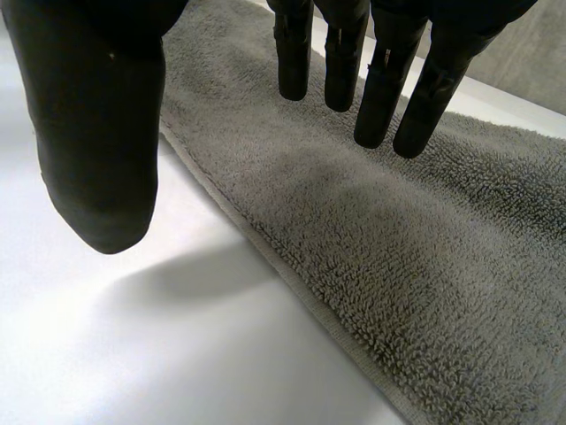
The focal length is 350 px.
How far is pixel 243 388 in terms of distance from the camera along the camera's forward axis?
12.3 cm

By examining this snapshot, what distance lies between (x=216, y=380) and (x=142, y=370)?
27 mm

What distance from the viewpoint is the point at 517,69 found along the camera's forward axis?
22.45 inches

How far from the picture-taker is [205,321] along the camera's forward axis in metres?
0.140

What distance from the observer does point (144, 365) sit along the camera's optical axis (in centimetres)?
12.7

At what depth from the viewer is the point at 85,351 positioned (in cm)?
12.8

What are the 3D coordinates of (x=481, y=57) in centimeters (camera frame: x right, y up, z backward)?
(35.3, 26.5, -60.4)

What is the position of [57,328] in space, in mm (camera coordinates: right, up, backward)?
(-86, -46, -133)

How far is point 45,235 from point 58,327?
5.1cm

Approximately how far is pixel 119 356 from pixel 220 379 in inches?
1.52

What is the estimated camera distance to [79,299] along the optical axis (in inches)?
5.59

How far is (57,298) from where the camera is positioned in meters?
0.141

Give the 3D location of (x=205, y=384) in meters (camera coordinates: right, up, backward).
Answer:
(-0.026, -0.062, -0.123)

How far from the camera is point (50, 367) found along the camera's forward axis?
0.405 feet

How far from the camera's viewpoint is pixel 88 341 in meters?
0.131

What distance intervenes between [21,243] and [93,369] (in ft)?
0.249

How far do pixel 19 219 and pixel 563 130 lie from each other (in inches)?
24.64

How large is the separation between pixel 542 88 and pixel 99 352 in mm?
693
